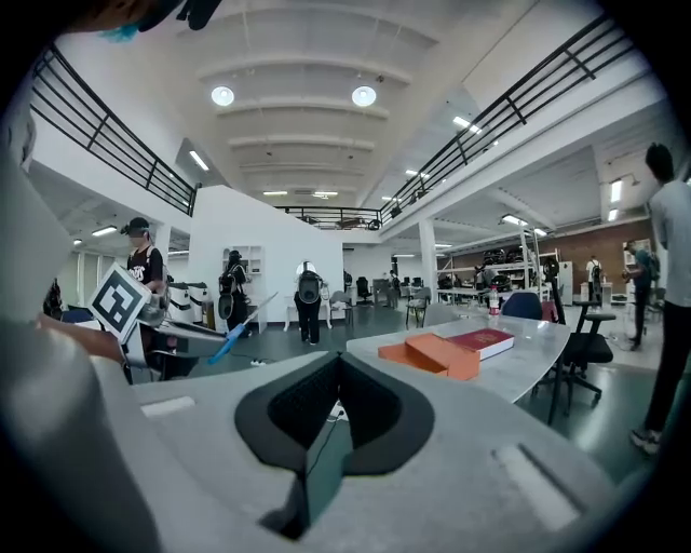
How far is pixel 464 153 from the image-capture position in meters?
2.25

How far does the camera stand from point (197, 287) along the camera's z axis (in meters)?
2.89

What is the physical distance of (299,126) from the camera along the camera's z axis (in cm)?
453.3

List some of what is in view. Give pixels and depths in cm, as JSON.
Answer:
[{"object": "orange box", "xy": [434, 355], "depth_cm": 44.1}]

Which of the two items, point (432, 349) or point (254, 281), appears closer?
point (432, 349)

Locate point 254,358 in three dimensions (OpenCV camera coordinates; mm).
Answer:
(-1256, 1249, 2020)

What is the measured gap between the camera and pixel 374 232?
5896mm

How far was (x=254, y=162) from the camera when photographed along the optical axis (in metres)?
5.64

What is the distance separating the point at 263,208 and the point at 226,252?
1.40 metres

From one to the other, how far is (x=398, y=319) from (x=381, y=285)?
246.5cm

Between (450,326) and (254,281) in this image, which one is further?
(254,281)

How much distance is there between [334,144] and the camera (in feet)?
17.23

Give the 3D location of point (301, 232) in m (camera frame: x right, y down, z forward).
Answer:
(-0.989, -0.956, 3.917)

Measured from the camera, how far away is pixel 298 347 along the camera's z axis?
2509mm

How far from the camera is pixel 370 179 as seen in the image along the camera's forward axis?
6.62 meters

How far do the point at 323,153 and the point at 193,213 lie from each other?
5.18 m

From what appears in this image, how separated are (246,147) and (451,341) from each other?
7.75 meters

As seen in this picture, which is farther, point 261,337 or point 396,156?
point 396,156
